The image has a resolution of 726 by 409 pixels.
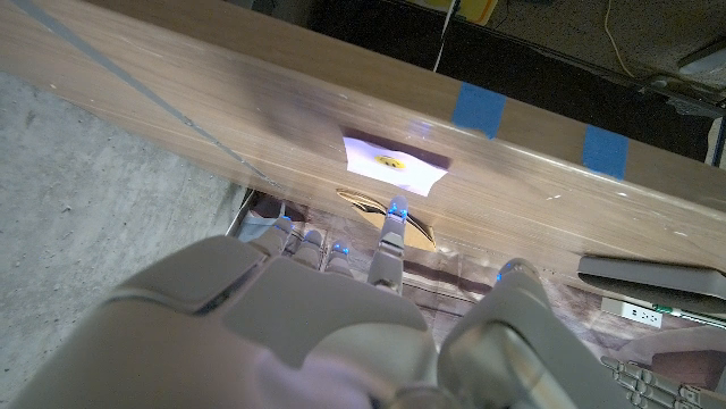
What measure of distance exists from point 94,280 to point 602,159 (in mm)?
704

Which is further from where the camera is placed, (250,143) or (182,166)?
(182,166)

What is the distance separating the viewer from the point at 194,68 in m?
0.145

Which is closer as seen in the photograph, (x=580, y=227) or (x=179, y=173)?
(x=580, y=227)

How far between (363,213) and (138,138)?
0.433 meters

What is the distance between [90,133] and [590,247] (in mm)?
682

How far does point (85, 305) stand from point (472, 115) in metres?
0.674

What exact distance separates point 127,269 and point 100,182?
0.641 feet

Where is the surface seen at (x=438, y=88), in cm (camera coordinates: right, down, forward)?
(3.5, -5.7, 12.5)

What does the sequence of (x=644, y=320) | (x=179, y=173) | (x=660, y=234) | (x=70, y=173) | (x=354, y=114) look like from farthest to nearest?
(x=644, y=320) > (x=179, y=173) > (x=70, y=173) > (x=660, y=234) > (x=354, y=114)

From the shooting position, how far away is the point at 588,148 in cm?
12.7

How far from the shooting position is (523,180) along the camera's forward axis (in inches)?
6.22

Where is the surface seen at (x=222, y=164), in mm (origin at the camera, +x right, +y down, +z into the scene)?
(-270, -85, 474)

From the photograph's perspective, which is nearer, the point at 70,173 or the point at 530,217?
the point at 530,217

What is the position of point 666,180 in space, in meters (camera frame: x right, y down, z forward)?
(0.151, -0.016, 0.128)

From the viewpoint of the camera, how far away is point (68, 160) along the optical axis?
1.200ft

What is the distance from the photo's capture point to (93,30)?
0.137 metres

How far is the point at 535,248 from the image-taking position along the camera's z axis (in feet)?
1.211

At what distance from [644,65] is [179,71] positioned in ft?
4.944

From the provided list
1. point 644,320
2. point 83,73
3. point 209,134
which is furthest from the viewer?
point 644,320

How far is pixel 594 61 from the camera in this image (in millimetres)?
1001

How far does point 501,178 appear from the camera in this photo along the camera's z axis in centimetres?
16.6

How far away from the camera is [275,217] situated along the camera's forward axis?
2.700 feet
